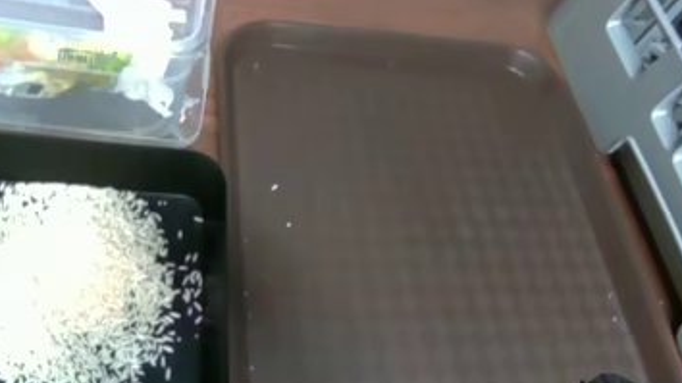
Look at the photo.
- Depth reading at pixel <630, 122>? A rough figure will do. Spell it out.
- fifty-two centimetres
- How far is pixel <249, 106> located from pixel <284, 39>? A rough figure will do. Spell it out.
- seven centimetres
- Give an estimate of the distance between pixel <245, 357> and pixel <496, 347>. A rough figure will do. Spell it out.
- seventeen centimetres
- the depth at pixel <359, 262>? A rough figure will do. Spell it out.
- forty-two centimetres
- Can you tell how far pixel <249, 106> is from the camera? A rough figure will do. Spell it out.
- forty-six centimetres
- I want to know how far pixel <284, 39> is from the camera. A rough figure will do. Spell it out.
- fifty centimetres
